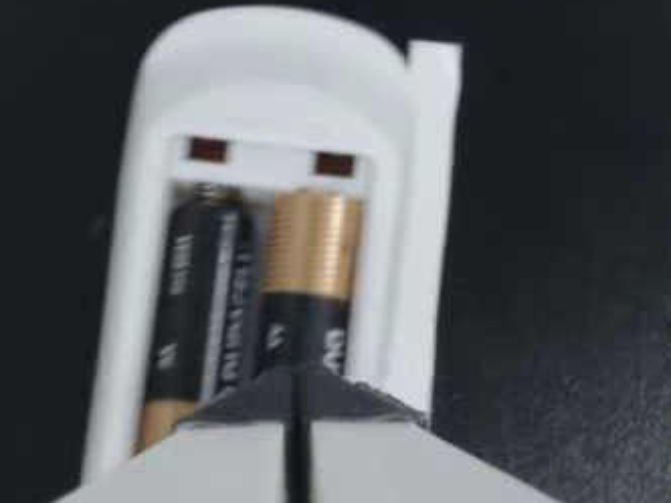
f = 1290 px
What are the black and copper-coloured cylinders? They are batteries.
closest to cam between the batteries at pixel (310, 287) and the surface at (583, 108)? batteries at pixel (310, 287)
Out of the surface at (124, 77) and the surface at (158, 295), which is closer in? surface at (158, 295)
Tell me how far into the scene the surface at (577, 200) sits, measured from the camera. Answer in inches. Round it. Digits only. 9
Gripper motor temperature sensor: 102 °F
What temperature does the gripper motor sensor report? 102 °F
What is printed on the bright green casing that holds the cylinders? The casing is white, not green, and no printing can be seen on it.
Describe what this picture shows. A gripper reaches toward a white device with an open compartment holding two black and copper batteries, on a dark surface.
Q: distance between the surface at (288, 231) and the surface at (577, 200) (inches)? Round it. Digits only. 2
